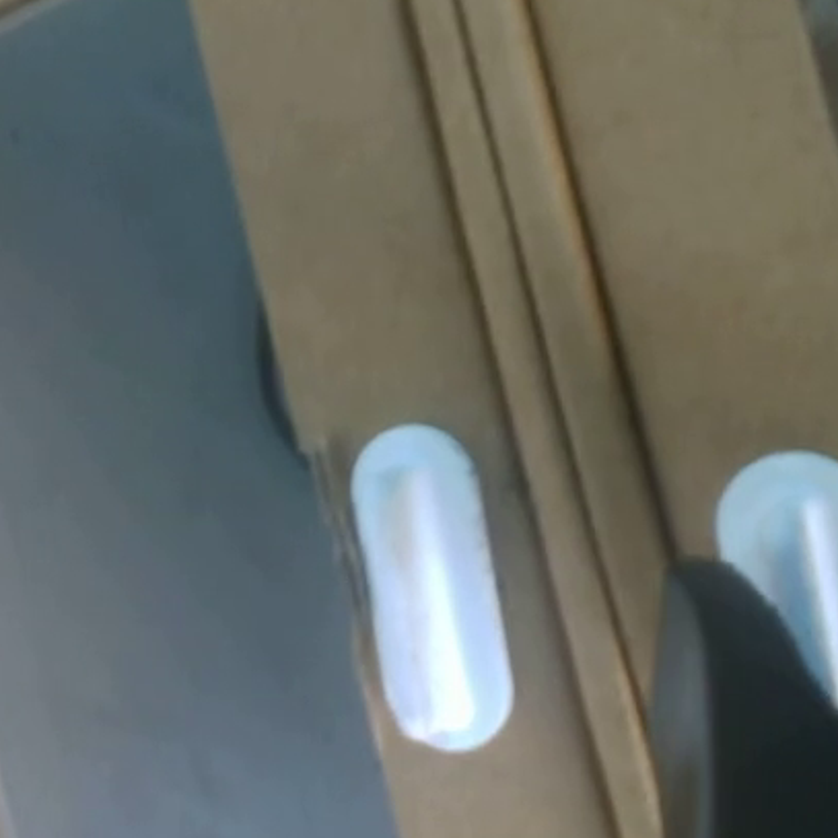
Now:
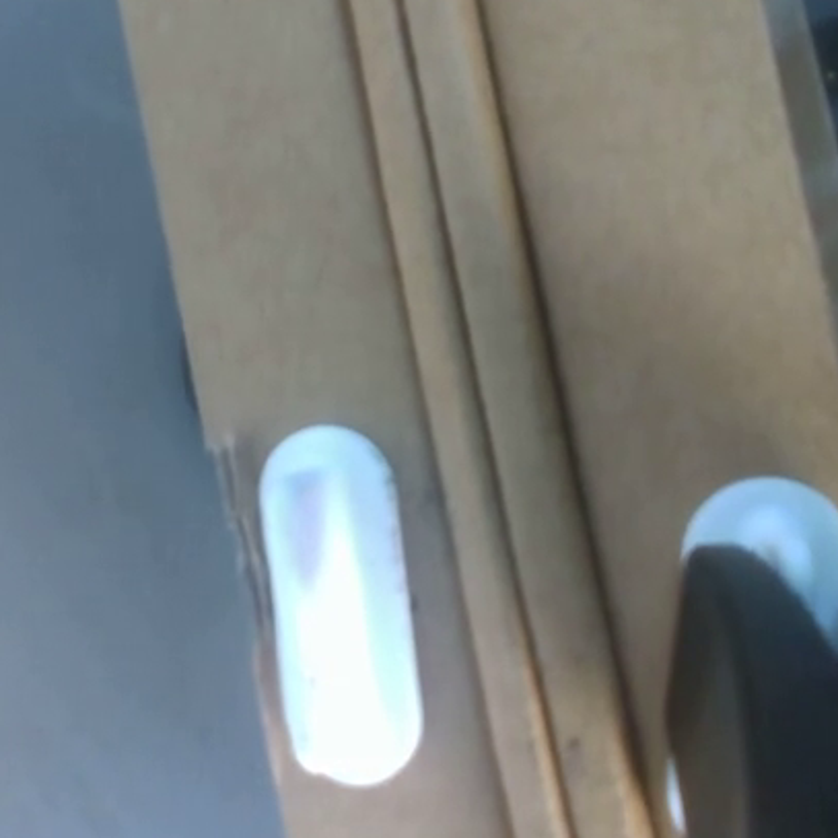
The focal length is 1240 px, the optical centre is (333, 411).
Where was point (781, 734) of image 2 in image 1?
on the gripper
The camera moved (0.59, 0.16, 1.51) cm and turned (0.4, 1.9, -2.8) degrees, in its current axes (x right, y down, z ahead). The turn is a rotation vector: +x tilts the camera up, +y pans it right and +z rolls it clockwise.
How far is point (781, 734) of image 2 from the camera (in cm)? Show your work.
In image 1: it moves with the camera, so can't triangulate
Estimated depth: about 8.2 cm
